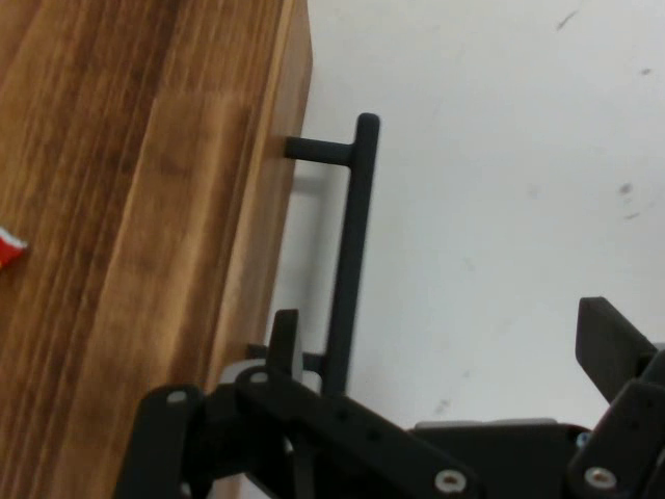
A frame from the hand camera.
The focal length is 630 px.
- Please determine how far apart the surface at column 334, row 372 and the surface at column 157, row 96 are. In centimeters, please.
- 16.1 cm
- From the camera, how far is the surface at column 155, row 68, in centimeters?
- 31.4 cm
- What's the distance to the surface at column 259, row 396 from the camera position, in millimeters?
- 126 mm
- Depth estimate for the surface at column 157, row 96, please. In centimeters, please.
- 30.8 cm
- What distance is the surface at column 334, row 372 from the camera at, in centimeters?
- 31.1 cm
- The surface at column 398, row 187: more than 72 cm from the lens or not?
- no
